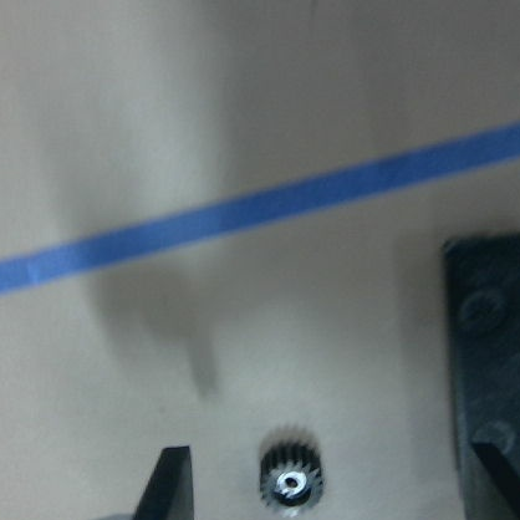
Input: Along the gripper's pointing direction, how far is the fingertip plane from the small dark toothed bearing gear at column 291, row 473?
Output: 2.1 in or so.
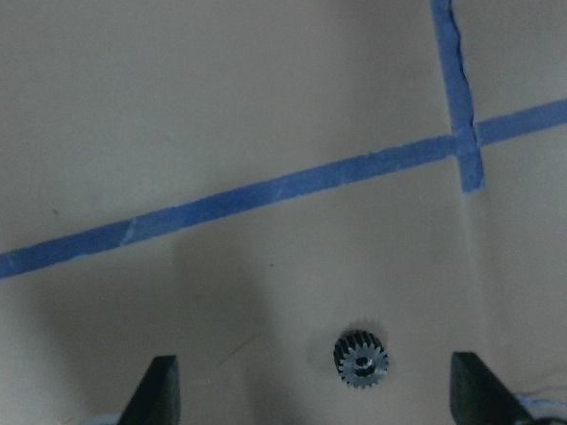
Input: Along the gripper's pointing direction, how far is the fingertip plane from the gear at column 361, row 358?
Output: 1.1 in or so.
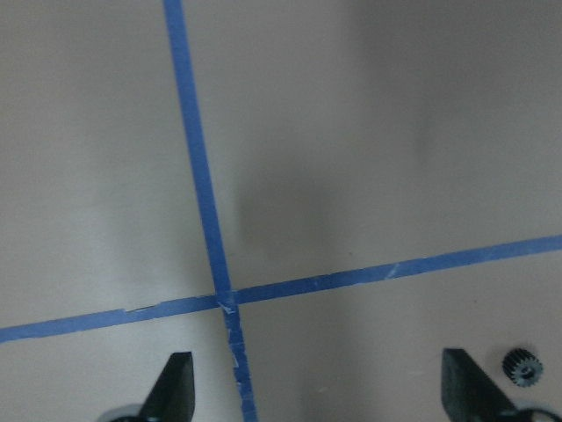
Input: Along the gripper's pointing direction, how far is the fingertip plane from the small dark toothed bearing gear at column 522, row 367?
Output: 3.9 in or so.
